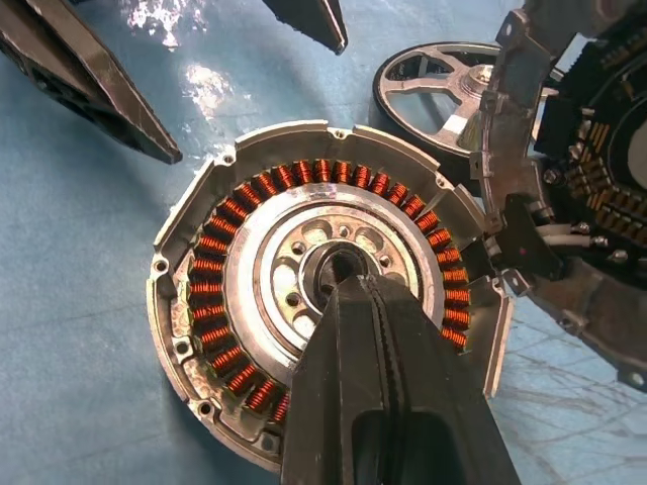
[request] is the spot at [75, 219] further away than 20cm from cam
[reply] nope
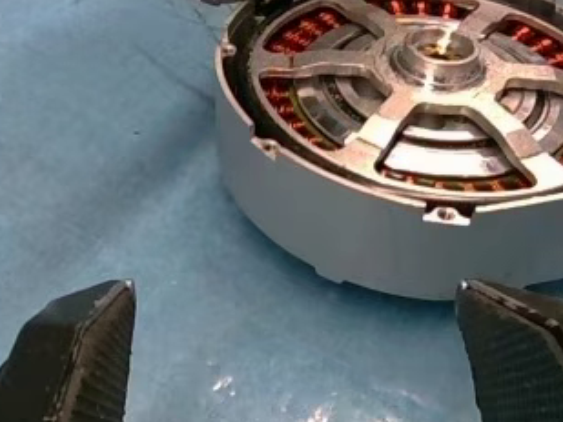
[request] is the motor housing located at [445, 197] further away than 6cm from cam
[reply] yep
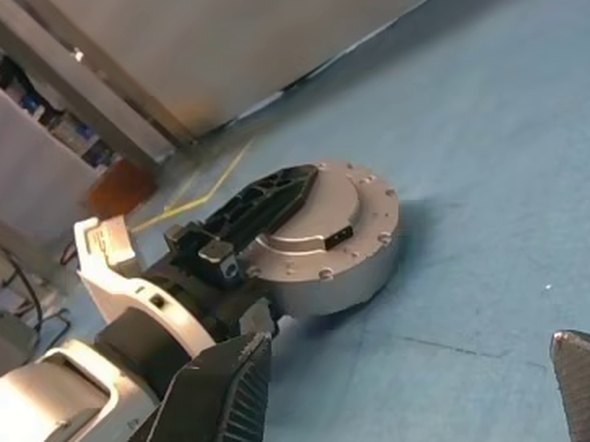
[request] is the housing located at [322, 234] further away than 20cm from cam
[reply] yep
